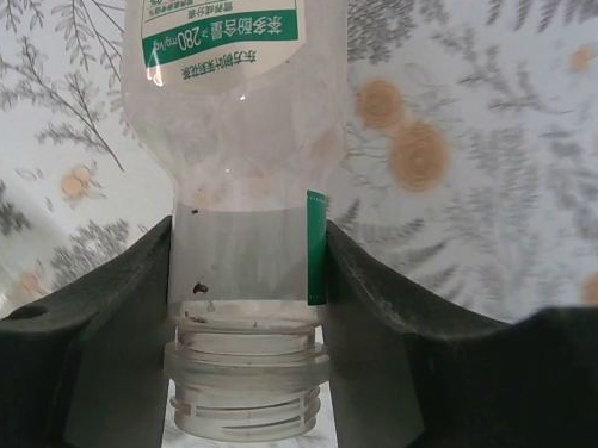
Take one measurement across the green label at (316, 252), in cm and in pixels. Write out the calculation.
True size: about 2.7 cm
Endpoints: (316, 193), (316, 304)
Size in the image = 304 - 193 = 111 px
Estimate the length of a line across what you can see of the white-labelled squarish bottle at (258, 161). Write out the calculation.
True size: about 4.7 cm
Endpoints: (157, 160), (336, 163)
Size in the image = sqrt((336 - 157)^2 + (163 - 160)^2) = 179 px
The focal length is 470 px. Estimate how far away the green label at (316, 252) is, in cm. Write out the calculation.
Depth = focal length * true size / size in the image = 470 * 2.7 / 111 = 11.4 cm
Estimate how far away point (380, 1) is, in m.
0.26
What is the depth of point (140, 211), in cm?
24.1
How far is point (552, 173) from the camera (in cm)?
30.4
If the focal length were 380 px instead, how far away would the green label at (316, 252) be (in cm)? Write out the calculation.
Depth = focal length * true size / size in the image = 380 * 2.7 / 111 = 9.2 cm
